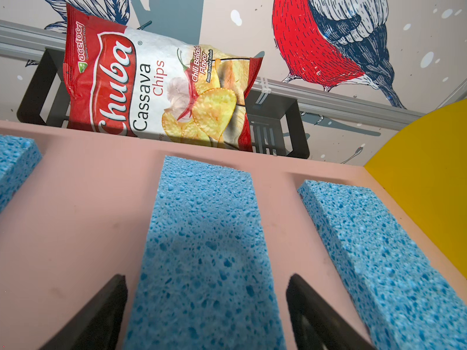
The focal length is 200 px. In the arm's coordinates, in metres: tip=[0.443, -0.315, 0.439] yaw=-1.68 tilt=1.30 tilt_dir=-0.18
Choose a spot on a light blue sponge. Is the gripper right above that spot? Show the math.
Light blue sponge: pixel (413, 312)
Where the gripper would land: (193, 300)
Offset right in the picture ≈ 0.130 m
Offset up in the picture ≈ -0.004 m
Picture right, in the arm's axes = (cos(yaw), sin(yaw)) = (cos(-1.68), sin(-1.68)) = (-0.109, -0.994)
Picture up, in the arm's axes = (-sin(yaw), cos(yaw)) = (0.994, -0.109)
Move = offset right * picture right + offset up * picture up = 0.130 * (-0.109, -0.994) + (-0.004) * (0.994, -0.109) = (-0.018, -0.129) m
Target = tip + move = (0.443, -0.315) + (-0.018, -0.129) = (0.425, -0.444) m
Length of the move = sqrt((-0.018)^2 + (-0.129)^2) = 0.130 m
Lined up (within 0.02 m)? 0.130 >= 0.02, so no
